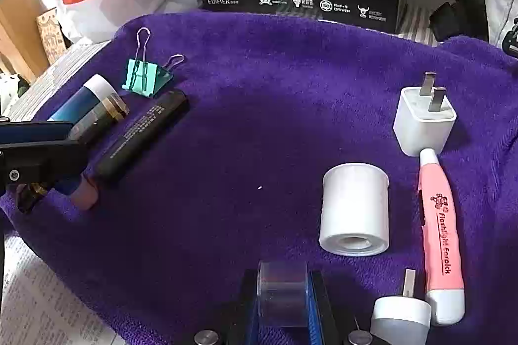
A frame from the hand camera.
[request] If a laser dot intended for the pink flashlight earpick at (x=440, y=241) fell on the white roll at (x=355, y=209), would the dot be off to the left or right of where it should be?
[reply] left
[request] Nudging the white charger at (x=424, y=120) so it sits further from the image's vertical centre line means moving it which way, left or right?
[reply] right
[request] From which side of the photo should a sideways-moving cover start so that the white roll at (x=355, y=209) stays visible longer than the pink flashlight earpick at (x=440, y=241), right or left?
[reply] right
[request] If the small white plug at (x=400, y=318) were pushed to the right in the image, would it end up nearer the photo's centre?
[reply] no
